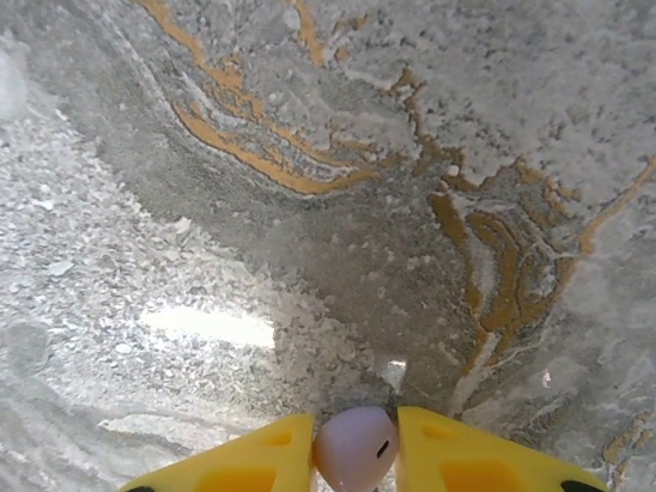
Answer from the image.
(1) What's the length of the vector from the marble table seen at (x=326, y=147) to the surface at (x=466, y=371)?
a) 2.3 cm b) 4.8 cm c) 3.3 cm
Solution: b) 4.8 cm
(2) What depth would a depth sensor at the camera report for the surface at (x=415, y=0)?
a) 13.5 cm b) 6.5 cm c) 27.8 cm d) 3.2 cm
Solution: b) 6.5 cm
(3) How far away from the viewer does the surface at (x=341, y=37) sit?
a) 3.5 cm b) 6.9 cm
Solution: b) 6.9 cm
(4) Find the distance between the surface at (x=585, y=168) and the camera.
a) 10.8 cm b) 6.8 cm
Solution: b) 6.8 cm
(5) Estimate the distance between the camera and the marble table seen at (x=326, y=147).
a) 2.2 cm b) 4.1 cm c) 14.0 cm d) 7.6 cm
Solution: d) 7.6 cm
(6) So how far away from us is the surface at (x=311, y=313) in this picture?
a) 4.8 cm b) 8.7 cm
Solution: b) 8.7 cm
